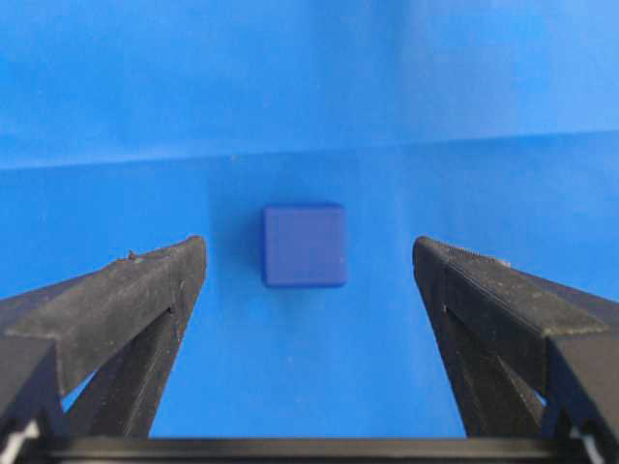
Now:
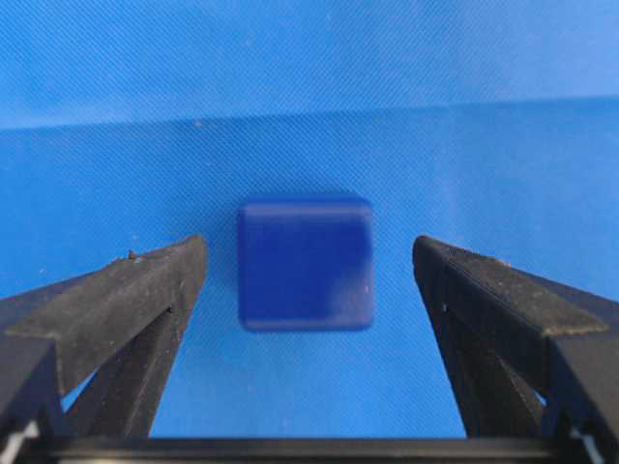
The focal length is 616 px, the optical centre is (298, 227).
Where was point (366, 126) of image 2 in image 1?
[343, 157]
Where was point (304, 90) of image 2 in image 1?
[302, 134]
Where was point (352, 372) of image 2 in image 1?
[337, 323]
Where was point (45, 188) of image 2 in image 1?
[132, 200]
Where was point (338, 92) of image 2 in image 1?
[325, 135]
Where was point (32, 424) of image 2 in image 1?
on the gripper
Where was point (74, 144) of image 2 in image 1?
[151, 171]
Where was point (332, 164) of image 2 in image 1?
[321, 183]
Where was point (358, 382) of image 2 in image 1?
[341, 330]
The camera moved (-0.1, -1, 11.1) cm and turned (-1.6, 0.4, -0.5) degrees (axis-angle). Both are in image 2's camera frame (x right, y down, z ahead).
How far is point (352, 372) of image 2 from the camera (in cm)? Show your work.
In image 1: (337, 323)
Lens distortion: small
Without the rotation = (337, 323) rotated by (1.6, -0.4, 0.5) degrees = (332, 306)
Parallax in y = 306 - 372 = -66 px
Pixels from centre = 306 - 227 = 79 px
Depth = (focal length × move down - pixels from centre × move ahead) / parallax = (616 × (-1) - 79 × 11.1) / (-66) = (-616 - 876.9) / (-66) = -1492.9 / (-66) = 22.6 cm
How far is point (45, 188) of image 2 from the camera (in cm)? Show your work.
In image 1: (132, 200)
Lens distortion: small
Without the rotation = (132, 200) rotated by (1.6, -0.4, 0.5) degrees = (127, 181)
Parallax in x = 127 - 45 = 82 px
Pixels from centre = 127 - 298 = -171 px
Depth = (focal length × move right - pixels from centre × move ahead) / parallax = (616 × (-0.1) - (-171) × 11.1) / 82 = (-61.6 - (-1898.1)) / 82 = 1836.5 / 82 = 22.4 cm
